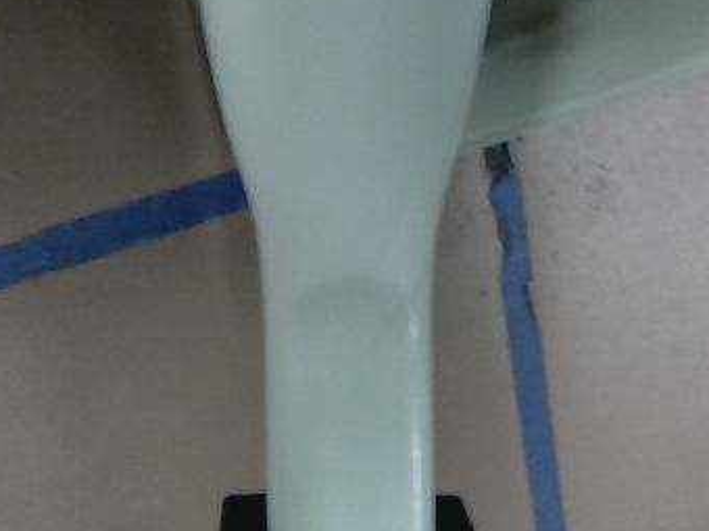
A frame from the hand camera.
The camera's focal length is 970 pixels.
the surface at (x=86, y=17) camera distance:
7.5 in
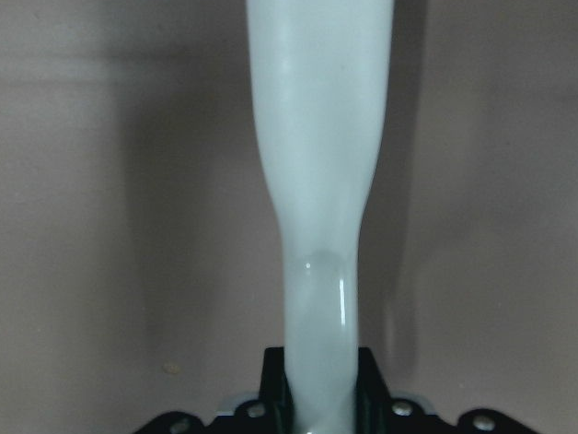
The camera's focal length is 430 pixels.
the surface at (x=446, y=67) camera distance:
6.7 in
